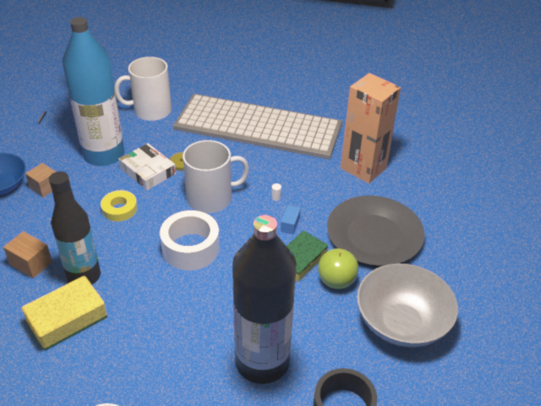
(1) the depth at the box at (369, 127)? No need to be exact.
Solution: Its depth is about 1.3 metres.
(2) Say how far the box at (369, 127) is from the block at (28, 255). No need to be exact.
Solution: That's roughly 0.7 metres.
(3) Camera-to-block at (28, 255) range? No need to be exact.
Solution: Approximately 1.2 metres.
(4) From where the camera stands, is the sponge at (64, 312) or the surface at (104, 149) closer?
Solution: The closer one is the sponge at (64, 312).
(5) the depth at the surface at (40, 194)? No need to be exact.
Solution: Roughly 1.4 metres.
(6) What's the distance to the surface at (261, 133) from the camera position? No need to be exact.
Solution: 1.5 metres from the camera.
